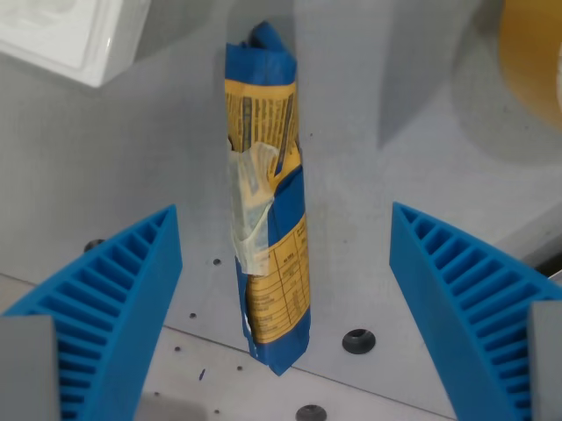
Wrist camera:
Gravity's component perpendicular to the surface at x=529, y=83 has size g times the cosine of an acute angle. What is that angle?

90°

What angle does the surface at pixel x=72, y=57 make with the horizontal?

3°

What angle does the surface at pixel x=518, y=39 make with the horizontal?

89°

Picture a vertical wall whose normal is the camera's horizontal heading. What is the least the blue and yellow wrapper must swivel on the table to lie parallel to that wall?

86°

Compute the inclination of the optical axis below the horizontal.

62°

